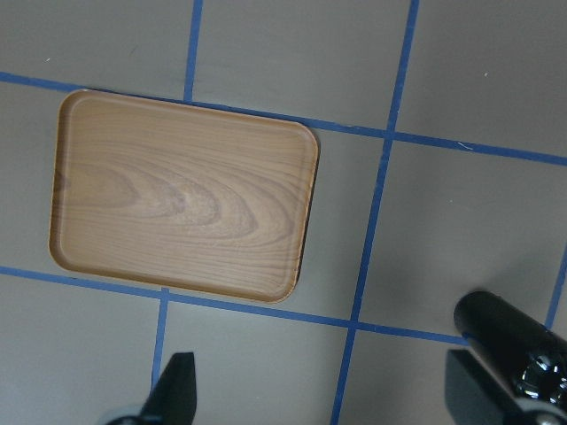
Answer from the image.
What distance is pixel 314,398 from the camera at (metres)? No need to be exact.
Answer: Depth: 0.54 m.
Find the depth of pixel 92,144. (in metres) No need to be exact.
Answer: Somewhere near 0.50 m.
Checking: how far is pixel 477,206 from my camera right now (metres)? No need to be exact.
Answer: Around 0.50 m.
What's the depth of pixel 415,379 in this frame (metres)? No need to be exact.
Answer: Depth: 0.53 m.
